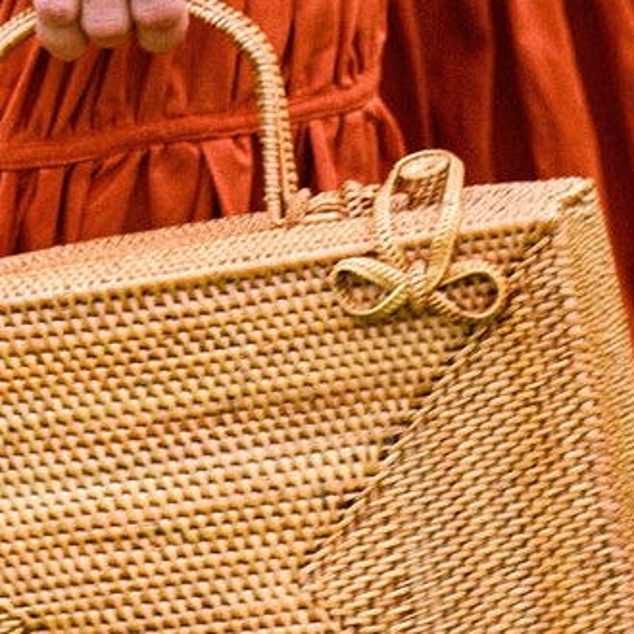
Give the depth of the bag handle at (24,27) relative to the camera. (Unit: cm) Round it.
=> 112 cm
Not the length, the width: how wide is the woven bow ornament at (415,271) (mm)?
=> 50 mm
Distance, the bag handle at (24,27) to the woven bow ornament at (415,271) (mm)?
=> 149 mm
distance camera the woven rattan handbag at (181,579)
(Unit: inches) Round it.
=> 43 in
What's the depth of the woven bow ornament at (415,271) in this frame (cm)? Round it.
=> 108 cm
